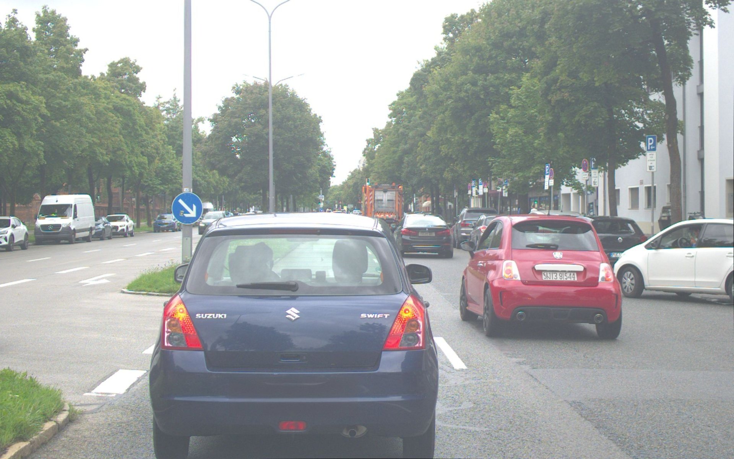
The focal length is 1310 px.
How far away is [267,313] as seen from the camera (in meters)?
7.20

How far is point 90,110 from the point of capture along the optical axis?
70.0 metres

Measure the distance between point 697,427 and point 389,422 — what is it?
3.16m

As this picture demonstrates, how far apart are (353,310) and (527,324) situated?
7.67 meters

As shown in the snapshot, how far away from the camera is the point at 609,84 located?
34764 millimetres

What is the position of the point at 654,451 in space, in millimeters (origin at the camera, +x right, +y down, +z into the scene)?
(1888, 1463, 8523)

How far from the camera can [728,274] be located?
22.1 meters

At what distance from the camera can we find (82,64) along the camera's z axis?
247 feet

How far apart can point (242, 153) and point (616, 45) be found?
150 feet

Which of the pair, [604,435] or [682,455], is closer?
[682,455]

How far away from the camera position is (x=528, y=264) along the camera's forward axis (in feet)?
48.8

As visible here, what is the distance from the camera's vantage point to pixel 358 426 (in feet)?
23.3

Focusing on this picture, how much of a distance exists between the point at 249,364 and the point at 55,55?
6464 cm

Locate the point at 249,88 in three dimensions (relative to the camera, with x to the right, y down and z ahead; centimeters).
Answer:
(-685, -809, 7823)

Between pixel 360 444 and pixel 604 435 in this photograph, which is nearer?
pixel 360 444

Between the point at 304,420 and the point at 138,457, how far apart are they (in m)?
0.97

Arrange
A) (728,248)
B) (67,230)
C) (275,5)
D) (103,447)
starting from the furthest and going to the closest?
(67,230), (275,5), (728,248), (103,447)

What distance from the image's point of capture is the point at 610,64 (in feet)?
126

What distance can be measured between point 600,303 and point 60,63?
5765cm

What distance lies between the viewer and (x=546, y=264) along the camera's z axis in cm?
1481

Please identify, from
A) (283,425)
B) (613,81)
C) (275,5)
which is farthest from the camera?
(275,5)

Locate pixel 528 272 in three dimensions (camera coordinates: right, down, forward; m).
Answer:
(1.84, 0.53, 14.78)

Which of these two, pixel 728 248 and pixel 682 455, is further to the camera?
pixel 728 248
